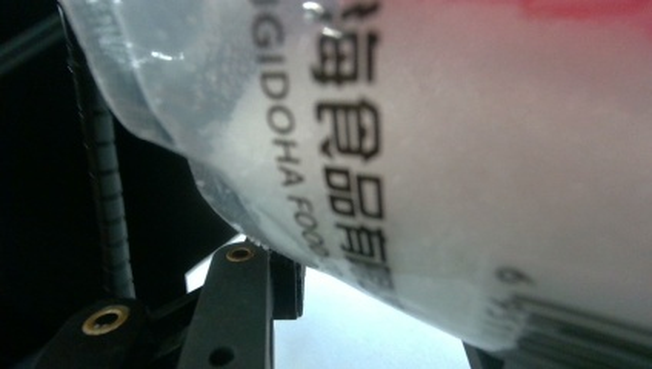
distance from camera to the spot at pixel (260, 268), in inches? Number only. 3.2
distance from camera to the spot at pixel (282, 275), in inches? Number only. 3.5
distance from camera to the spot at pixel (309, 346), in inches? Number only. 9.8
distance from camera to the spot at pixel (202, 323), in inches? Number only. 2.6
distance from camera to the spot at pixel (386, 345), in inches? Number only. 8.7
